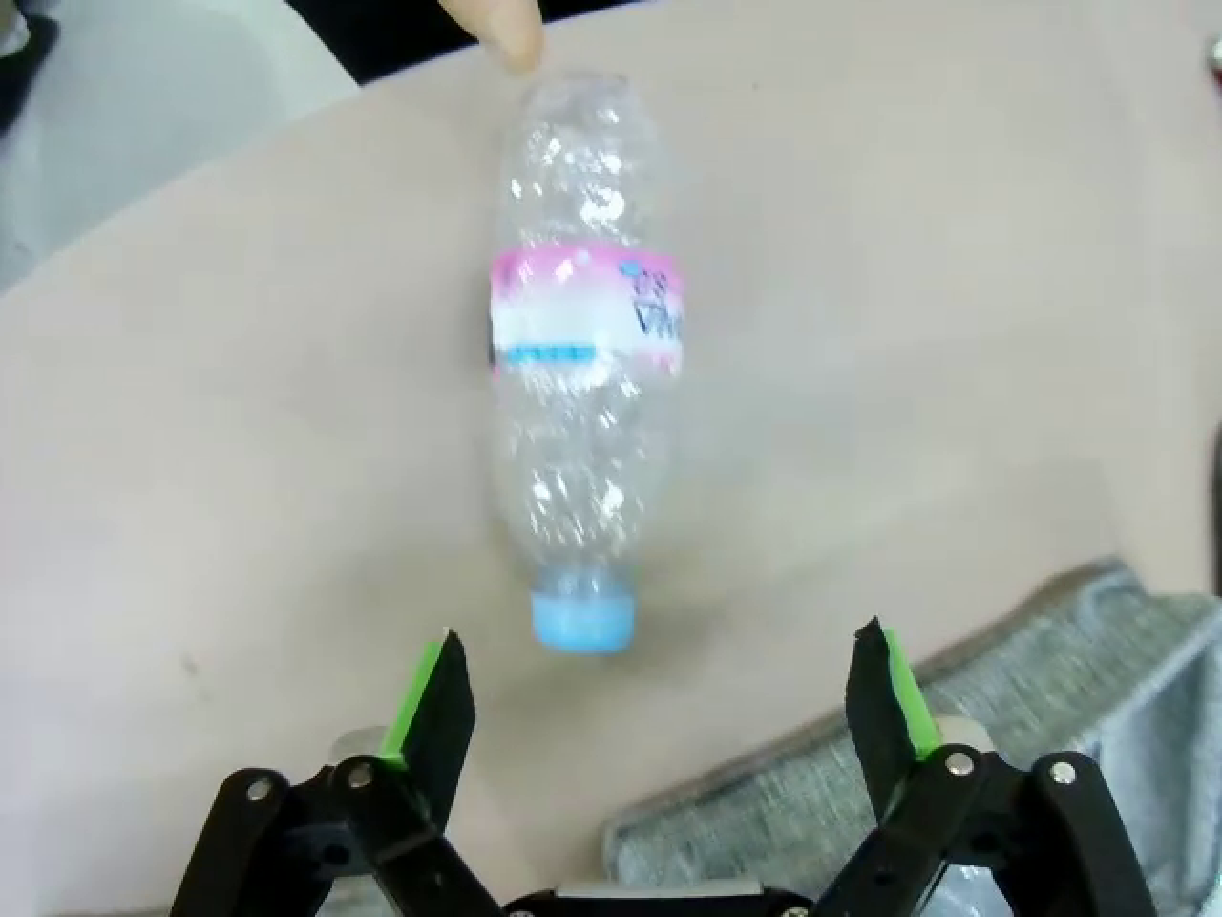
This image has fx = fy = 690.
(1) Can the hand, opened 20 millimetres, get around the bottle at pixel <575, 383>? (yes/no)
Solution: no
